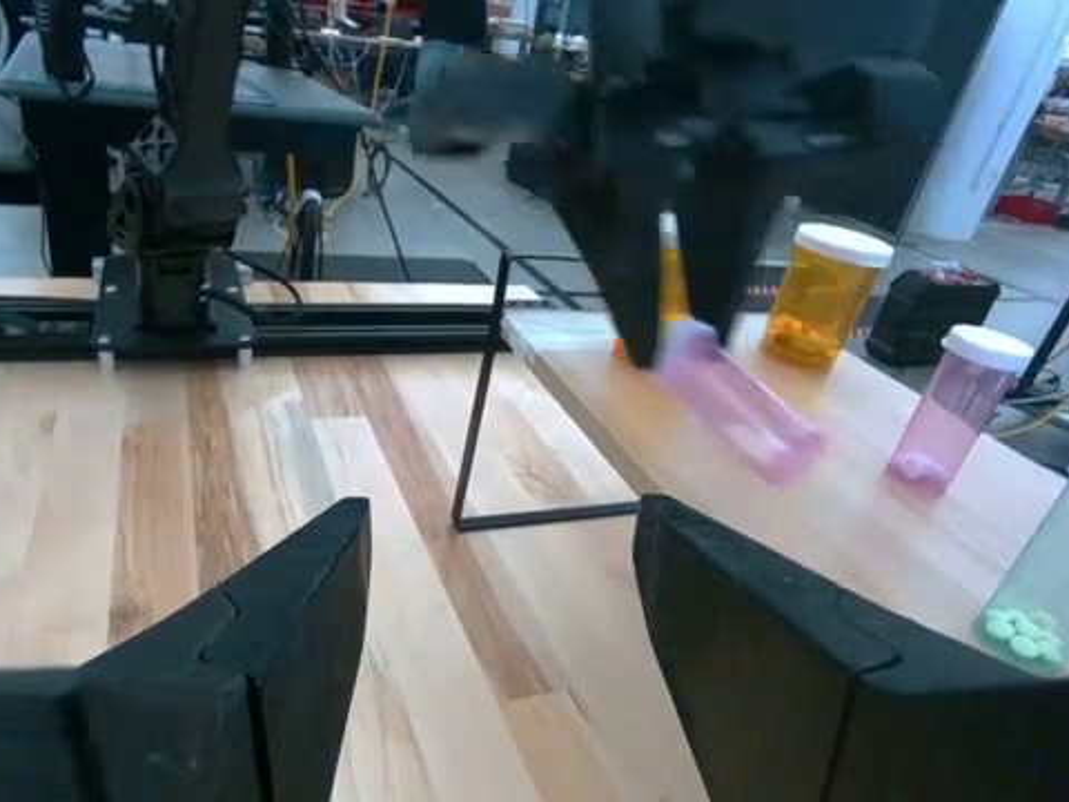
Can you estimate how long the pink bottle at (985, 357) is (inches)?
2.5 inches

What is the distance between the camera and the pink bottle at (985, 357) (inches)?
10.2 inches

